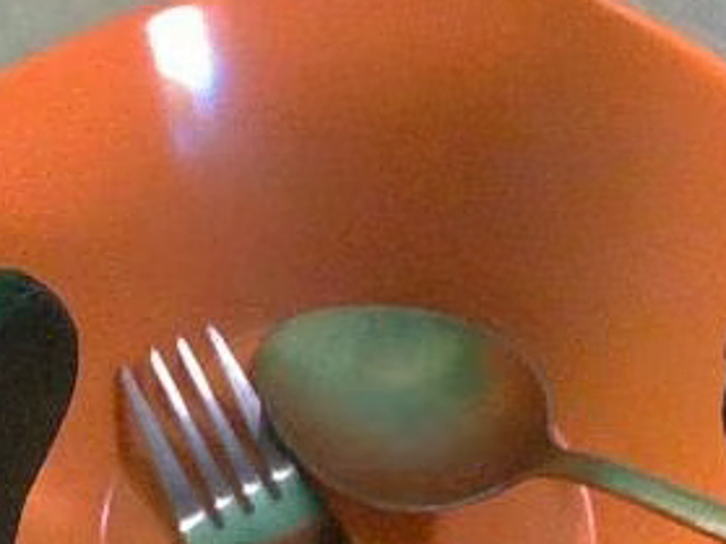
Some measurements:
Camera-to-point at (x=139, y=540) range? Approximately 0.188m.
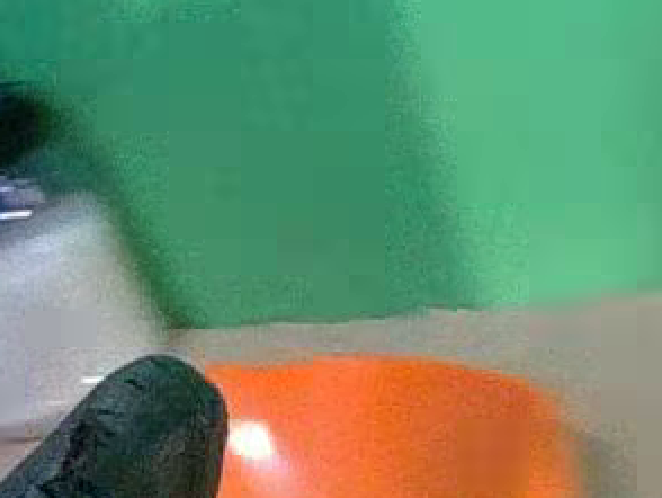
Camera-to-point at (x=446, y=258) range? Approximately 0.458m.
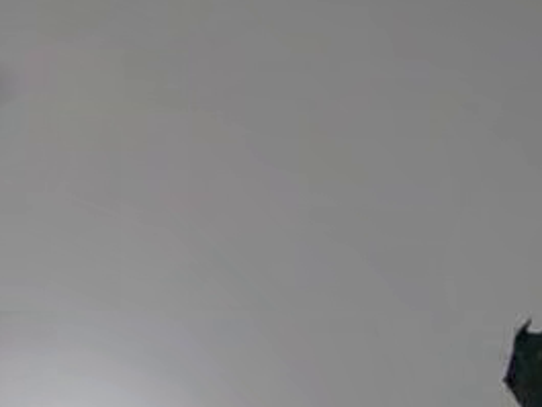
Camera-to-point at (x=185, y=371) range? Approximately 0.247m.
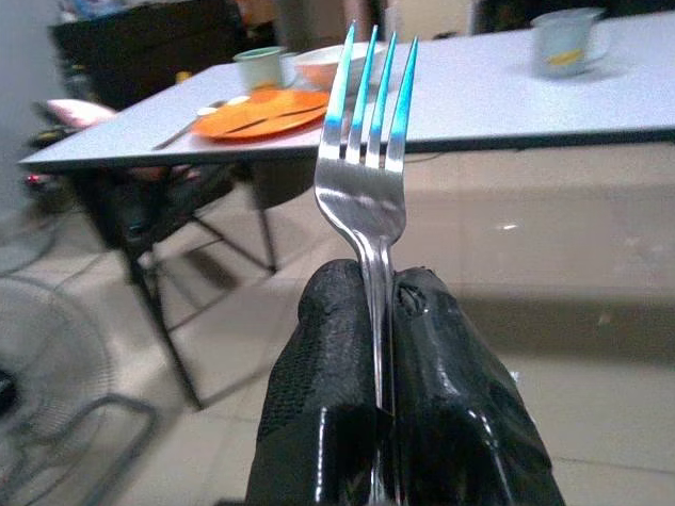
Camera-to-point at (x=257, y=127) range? Approximately 0.591m.
